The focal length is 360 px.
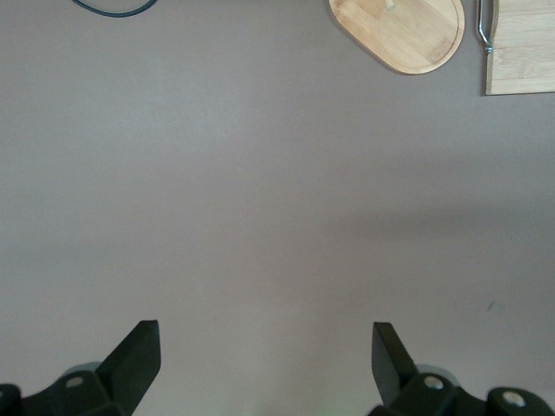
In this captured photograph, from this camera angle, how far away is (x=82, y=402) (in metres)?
0.099

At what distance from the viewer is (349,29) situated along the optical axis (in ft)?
1.774

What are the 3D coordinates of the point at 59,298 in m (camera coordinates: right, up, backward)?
(-0.403, -0.166, -0.675)

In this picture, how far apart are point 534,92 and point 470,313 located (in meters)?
0.381

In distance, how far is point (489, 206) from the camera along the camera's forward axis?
1.931ft

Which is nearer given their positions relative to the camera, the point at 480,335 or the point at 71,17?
the point at 71,17

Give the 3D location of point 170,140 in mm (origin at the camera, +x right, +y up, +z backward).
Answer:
(-178, 112, -604)

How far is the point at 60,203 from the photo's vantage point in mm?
639

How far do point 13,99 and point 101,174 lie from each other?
18.6 cm

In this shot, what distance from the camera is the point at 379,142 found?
581 millimetres

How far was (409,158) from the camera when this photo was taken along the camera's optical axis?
1.911ft

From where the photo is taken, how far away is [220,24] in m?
0.563

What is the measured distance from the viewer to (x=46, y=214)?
0.644m

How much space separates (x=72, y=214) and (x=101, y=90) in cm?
22.2

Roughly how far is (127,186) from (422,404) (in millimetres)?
613

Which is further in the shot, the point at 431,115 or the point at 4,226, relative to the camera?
the point at 4,226

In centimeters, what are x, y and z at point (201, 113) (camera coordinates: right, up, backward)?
(-12.4, 15.4, -59.2)

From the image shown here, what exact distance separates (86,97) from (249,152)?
28.4 cm

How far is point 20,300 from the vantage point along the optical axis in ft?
2.233

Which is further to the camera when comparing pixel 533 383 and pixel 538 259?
pixel 533 383

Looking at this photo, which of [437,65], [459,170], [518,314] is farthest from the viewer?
[518,314]

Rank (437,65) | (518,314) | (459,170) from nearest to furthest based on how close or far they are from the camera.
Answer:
(437,65)
(459,170)
(518,314)

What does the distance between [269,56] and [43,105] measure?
0.385 meters
